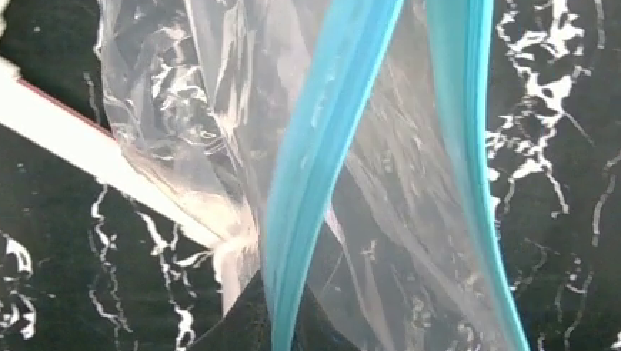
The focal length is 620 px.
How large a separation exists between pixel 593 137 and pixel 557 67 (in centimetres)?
5.6

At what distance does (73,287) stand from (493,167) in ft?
0.93

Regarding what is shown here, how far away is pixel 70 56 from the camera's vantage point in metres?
0.34

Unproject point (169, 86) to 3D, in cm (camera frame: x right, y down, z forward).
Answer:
(-5.4, -3.3, 23.4)

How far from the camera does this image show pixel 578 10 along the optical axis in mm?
362

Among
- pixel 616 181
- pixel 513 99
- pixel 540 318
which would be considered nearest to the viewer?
pixel 513 99

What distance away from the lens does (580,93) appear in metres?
0.39

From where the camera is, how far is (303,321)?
0.11m

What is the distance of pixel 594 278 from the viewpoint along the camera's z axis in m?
0.45

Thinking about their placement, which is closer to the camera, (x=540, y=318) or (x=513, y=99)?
(x=513, y=99)

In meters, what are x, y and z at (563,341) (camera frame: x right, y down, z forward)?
(0.194, 0.128, 0.472)

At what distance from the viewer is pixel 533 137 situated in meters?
0.39

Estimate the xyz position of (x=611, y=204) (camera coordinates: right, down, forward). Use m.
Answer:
(0.204, 0.020, 0.423)

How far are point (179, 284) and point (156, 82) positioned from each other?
0.20m

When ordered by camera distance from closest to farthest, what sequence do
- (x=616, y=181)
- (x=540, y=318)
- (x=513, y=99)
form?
1. (x=513, y=99)
2. (x=616, y=181)
3. (x=540, y=318)

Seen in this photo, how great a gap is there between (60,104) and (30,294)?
142mm

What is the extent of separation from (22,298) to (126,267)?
73mm

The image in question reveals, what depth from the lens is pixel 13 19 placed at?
32.3cm

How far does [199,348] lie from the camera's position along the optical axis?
96mm

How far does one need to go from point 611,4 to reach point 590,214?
5.48 inches

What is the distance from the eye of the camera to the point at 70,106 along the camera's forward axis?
0.35m

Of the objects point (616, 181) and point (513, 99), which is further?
point (616, 181)
